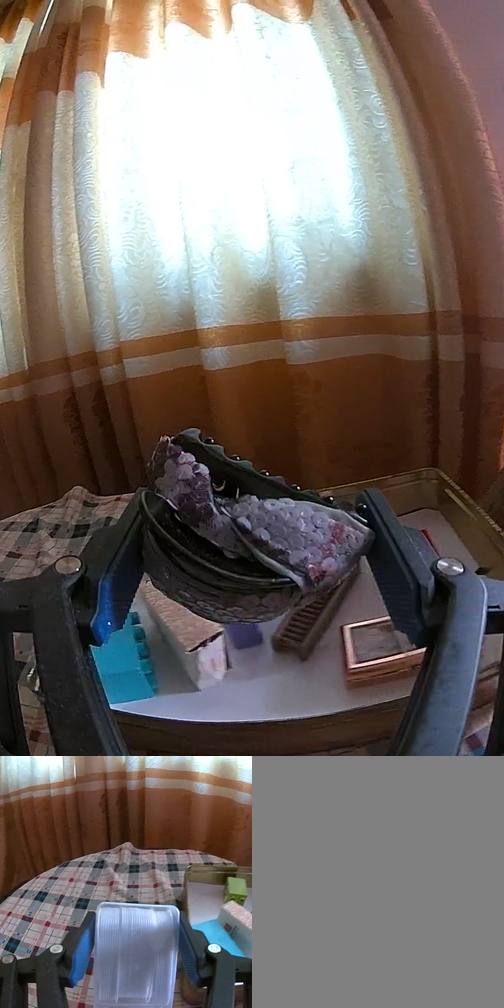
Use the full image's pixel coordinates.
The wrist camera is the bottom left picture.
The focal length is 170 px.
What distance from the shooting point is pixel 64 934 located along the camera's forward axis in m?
0.226

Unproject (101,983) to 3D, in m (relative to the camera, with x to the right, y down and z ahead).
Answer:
(-0.016, 0.063, 0.094)

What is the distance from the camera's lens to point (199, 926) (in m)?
0.176

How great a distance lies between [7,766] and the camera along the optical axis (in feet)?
2.403

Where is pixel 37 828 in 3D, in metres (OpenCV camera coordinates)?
(-0.521, -0.304, 0.878)

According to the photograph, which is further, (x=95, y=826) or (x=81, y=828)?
(x=81, y=828)

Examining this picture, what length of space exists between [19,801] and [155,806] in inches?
34.15

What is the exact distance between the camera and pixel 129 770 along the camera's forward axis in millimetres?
493

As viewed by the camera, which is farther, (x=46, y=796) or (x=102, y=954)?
(x=46, y=796)

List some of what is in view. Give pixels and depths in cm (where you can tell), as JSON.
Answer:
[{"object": "teal block", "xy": [219, 938], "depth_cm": 16.0}, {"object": "green block", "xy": [237, 890], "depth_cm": 22.0}, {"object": "clear ribbed plastic container", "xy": [136, 961]}]

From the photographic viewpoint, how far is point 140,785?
51.0 cm

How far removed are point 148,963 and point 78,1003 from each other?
11.9 cm

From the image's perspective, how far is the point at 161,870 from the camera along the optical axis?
33.4 cm

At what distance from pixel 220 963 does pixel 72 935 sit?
0.250ft

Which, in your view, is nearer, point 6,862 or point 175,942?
point 175,942

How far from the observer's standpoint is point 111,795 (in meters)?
0.580

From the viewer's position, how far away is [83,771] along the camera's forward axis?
0.541 meters

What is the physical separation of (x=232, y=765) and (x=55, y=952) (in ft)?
1.943
